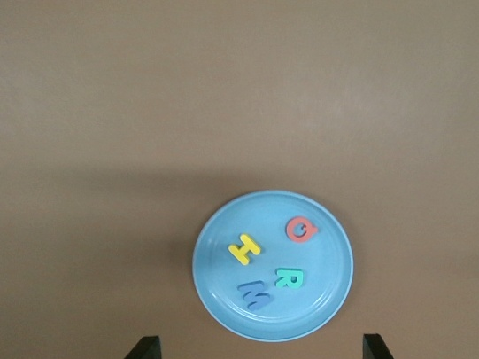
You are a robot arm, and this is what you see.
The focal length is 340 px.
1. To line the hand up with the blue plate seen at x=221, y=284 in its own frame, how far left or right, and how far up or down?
Left 69 millimetres, down 63 millimetres
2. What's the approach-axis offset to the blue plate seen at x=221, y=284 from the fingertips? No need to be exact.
275 millimetres
